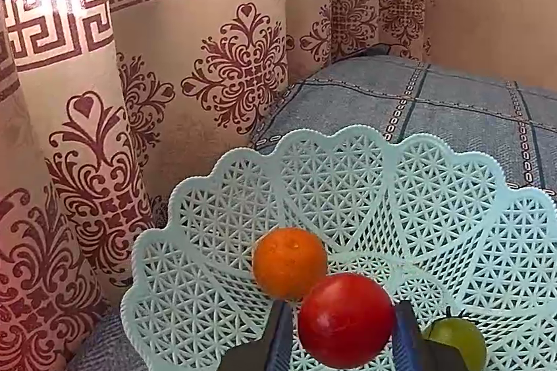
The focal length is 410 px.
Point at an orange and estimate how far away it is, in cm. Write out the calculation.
Pixel: (289, 260)
Edge pixels: (251, 263), (327, 265)
Span in pixels = sqrt((327 - 251)**2 + (265 - 263)**2) = 76 px
Real span ~ 3.8 cm
Distance = focal length * real span / span in pixels = 410 * 3.8 / 76 = 20.5 cm
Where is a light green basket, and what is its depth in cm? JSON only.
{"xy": [528, 242], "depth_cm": 20.4}
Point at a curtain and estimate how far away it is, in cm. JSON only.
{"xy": [14, 110], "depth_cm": 11.8}
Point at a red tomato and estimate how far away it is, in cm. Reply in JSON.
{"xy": [345, 321], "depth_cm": 10.6}
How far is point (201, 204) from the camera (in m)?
0.207
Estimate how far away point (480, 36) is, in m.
1.008
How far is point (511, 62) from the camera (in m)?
1.016
